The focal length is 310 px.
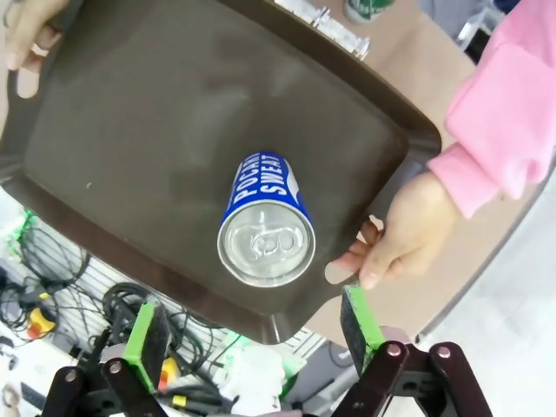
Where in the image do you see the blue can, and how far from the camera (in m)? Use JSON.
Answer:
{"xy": [266, 228], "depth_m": 0.156}

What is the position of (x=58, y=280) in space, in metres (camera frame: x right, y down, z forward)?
(-0.577, 0.165, 0.672)

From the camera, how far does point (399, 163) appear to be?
29.0 centimetres

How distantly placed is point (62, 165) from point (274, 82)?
0.746 feet

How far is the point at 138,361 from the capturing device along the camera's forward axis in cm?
9.5

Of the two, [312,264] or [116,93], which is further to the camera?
[312,264]

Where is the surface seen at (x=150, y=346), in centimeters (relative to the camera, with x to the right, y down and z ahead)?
(-5.0, 5.0, 10.9)

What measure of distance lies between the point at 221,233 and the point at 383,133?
0.643 feet

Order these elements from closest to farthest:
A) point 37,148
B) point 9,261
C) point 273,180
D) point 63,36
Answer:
point 273,180, point 63,36, point 37,148, point 9,261

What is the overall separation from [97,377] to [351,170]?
0.26m

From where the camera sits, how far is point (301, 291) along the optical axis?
0.34m

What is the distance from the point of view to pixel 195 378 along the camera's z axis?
2.798 feet

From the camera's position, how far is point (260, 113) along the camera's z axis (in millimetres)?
265

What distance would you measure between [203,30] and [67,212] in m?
0.22

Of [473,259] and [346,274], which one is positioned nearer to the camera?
[346,274]

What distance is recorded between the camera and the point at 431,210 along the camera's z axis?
9.02 inches

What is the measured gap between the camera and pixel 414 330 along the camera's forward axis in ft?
2.10

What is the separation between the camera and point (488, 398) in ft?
3.45
